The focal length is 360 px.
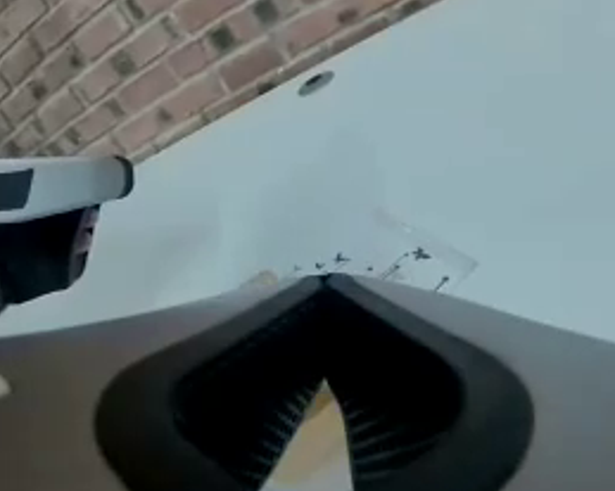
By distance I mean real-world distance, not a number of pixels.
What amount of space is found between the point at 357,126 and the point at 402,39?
7.23 inches

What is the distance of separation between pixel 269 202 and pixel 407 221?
0.482 ft

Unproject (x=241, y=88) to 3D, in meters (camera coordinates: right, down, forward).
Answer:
(-0.116, -0.253, 0.550)

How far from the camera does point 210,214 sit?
39.1 centimetres

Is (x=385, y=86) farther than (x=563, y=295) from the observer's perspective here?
Yes

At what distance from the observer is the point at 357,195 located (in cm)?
28.4

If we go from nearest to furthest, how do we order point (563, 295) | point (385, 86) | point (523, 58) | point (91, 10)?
point (563, 295), point (523, 58), point (385, 86), point (91, 10)

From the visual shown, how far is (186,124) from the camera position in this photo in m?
0.601

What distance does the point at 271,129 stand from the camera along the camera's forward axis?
444 millimetres

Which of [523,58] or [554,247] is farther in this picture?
[523,58]

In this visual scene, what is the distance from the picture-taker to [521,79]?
0.248 meters

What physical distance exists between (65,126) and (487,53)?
0.725 metres

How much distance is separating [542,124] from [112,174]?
0.908ft

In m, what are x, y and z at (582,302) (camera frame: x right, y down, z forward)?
(0.128, 0.037, 0.153)

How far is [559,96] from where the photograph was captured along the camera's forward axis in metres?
0.216

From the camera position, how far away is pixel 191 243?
0.375 meters

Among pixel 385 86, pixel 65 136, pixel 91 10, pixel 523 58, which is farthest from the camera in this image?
pixel 65 136

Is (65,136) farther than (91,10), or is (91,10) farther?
(65,136)

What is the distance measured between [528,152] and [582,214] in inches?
2.44

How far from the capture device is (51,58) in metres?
0.496

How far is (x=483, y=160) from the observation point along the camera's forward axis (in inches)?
9.08

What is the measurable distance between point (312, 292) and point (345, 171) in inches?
8.25

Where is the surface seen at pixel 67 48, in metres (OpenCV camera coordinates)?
(-0.423, -0.298, 0.485)
